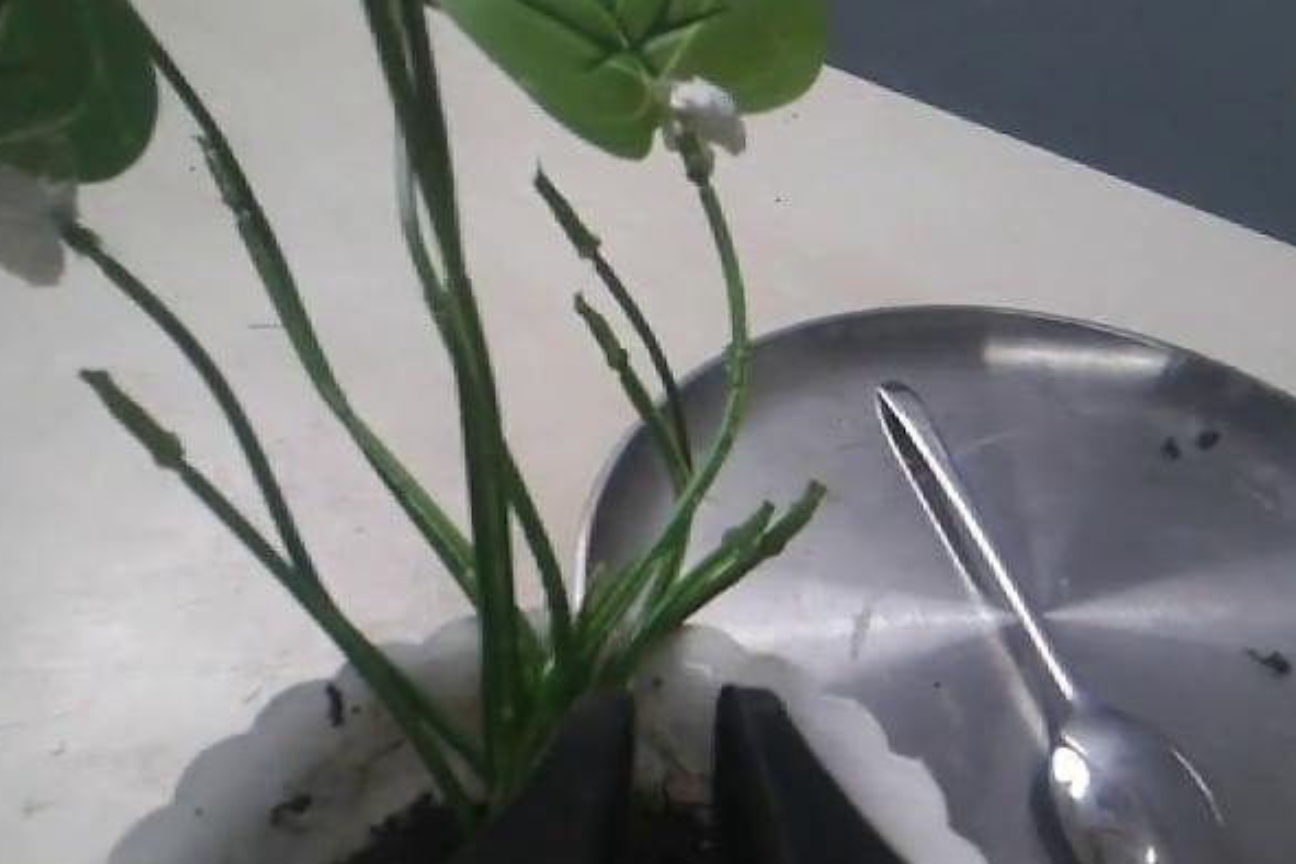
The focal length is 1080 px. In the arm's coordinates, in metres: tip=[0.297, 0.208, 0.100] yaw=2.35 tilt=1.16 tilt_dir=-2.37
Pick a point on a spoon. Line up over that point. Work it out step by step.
Spoon: pixel (1128, 799)
Where the gripper would land: below the picture
Gap right in the picture ≈ 0.108 m
Gap up in the picture ≈ 0.065 m
Picture right, in the arm's axes = (cos(yaw), sin(yaw)) = (cos(2.35), sin(2.35)) = (-0.703, 0.711)
Picture up, in the arm's axes = (-sin(yaw), cos(yaw)) = (-0.711, -0.703)
Move = gap right × picture right + gap up × picture up = 0.108 × (-0.703, 0.711) + 0.065 × (-0.711, -0.703) = (-0.122, 0.031) m
New position = tip + move = (0.297, 0.208) + (-0.122, 0.031) = (0.175, 0.239) m
Length of the move = √((-0.122)² + 0.031²) = 0.126 m
Already lined up (within 0.02 m)? 0.126 ≥ 0.02, so no
